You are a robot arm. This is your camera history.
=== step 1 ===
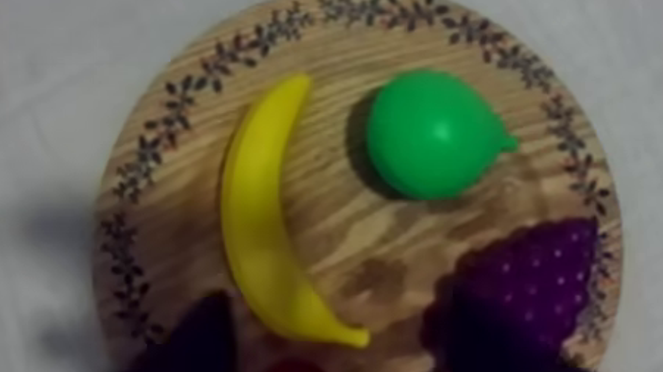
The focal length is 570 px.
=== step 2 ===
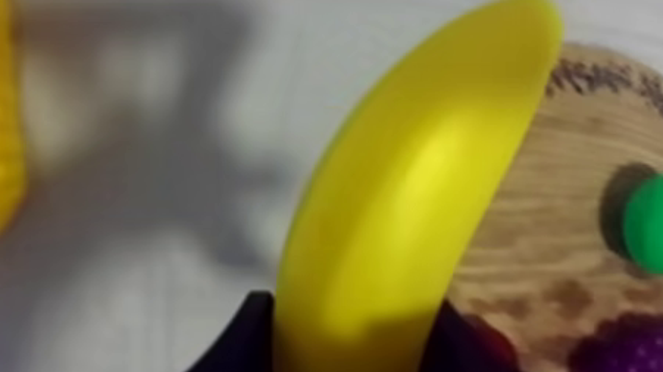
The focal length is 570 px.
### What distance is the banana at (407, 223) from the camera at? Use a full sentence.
The picture puts the banana at (407, 223) at a depth of 9.6 centimetres.

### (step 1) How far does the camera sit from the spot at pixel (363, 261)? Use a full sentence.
The distance from the camera to the spot at pixel (363, 261) is 33.2 centimetres.

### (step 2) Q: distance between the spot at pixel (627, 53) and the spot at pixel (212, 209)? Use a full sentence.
Going straight from the spot at pixel (627, 53) to the spot at pixel (212, 209) covers 32.0 centimetres.

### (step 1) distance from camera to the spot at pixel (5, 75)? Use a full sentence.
From where the picture was taken, the spot at pixel (5, 75) is about 32.5 centimetres away.

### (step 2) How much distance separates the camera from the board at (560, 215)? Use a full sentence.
The camera is separated from the board at (560, 215) by 37.8 centimetres.

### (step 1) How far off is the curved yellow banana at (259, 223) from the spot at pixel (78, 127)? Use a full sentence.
A straight line from the spot at pixel (78, 127) to the curved yellow banana at (259, 223) would be 13.5 centimetres long.

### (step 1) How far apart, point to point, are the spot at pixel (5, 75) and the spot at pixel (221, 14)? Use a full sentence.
The spot at pixel (5, 75) and the spot at pixel (221, 14) are 15.0 centimetres apart.

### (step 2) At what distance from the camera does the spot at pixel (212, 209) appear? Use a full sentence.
From where the picture was taken, the spot at pixel (212, 209) is about 36.0 centimetres away.

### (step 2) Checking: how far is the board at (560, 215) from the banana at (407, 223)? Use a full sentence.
Taking depth into account, the board at (560, 215) and the banana at (407, 223) are 31.9 centimetres apart.

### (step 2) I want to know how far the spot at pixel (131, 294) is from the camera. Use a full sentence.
The range from the camera to the spot at pixel (131, 294) is 35.7 centimetres.

